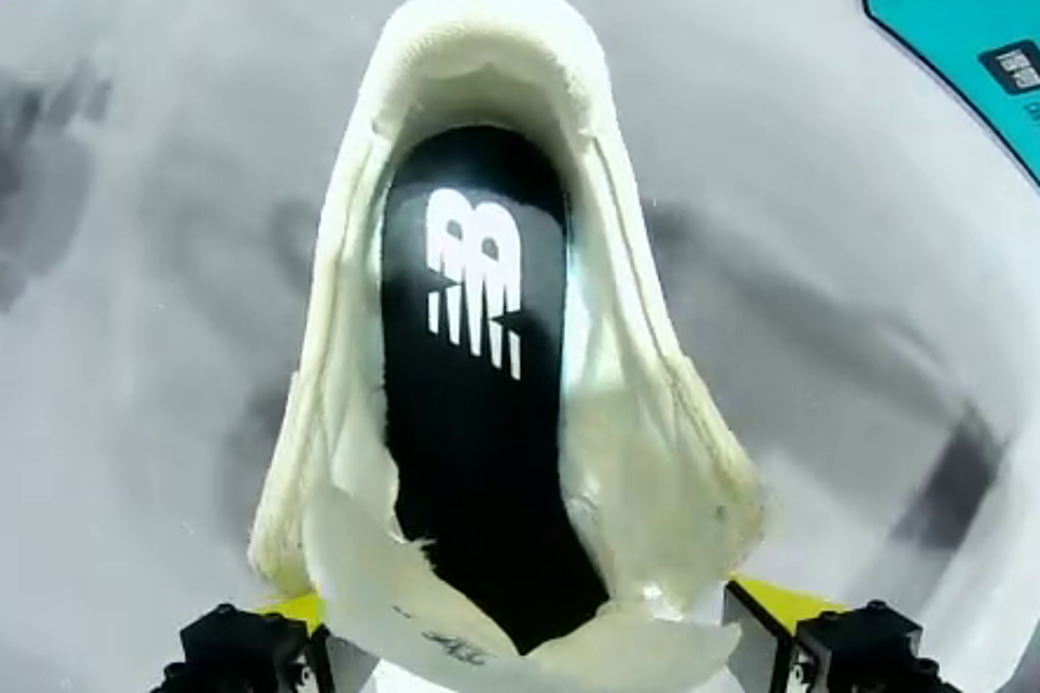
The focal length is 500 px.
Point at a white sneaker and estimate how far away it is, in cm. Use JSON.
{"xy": [511, 483], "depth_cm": 16.0}
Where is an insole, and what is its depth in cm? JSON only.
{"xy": [476, 207], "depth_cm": 14.2}
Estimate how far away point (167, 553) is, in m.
0.17
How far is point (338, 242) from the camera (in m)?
0.10
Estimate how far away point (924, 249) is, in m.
0.23
